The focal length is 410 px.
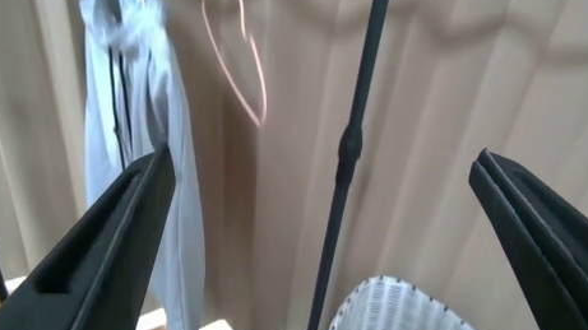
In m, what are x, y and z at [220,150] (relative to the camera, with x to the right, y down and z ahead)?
(-0.154, -0.029, 0.864)

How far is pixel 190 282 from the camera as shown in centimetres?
54.1

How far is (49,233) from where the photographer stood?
3.533 feet

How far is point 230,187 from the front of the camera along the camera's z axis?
0.911m

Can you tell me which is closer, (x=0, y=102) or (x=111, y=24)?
(x=111, y=24)

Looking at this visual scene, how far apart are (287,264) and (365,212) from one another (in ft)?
0.874

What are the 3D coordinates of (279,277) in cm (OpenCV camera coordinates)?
(-3.5, 27.9, 101.7)

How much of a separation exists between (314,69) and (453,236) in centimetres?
43.9

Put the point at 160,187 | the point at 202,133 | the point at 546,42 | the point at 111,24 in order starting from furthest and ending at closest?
1. the point at 202,133
2. the point at 546,42
3. the point at 111,24
4. the point at 160,187

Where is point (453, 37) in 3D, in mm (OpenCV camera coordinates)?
(247, -198, 645)

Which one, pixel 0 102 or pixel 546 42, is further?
pixel 0 102

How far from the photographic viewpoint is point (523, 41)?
2.069 feet

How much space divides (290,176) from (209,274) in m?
0.399

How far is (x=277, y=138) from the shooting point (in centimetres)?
80.9

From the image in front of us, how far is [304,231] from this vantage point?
91.6 cm

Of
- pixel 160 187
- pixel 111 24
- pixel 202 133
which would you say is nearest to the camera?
pixel 160 187

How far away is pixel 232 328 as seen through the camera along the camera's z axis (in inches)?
45.93

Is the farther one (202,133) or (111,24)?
(202,133)

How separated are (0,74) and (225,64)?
0.474m

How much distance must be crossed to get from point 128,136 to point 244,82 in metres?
0.285

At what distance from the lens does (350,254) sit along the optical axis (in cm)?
89.7

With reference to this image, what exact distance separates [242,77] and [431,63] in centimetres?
32.4

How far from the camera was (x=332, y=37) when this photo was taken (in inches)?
27.75
